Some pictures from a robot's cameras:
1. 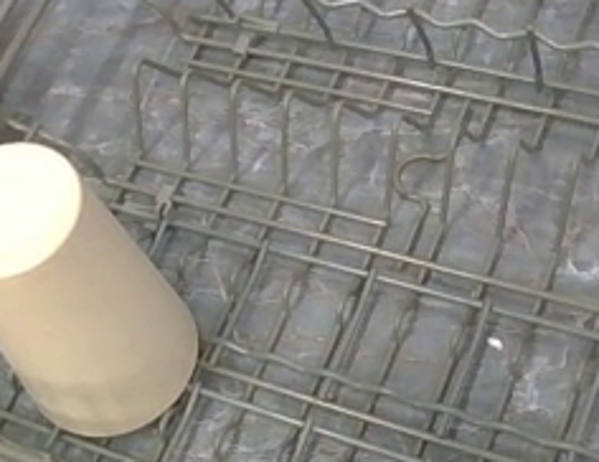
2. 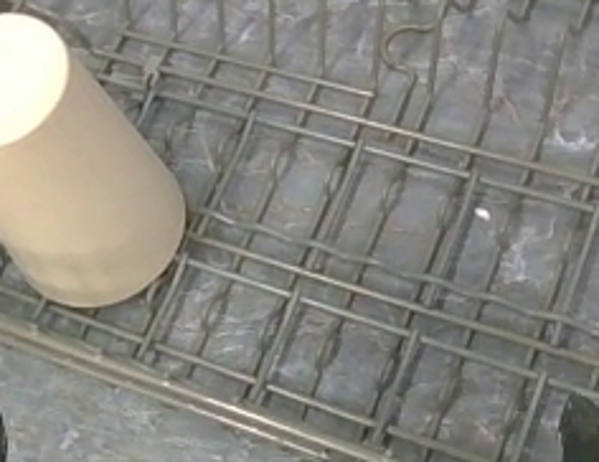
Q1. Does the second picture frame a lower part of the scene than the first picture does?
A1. Yes

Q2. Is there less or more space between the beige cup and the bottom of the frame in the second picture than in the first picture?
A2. More

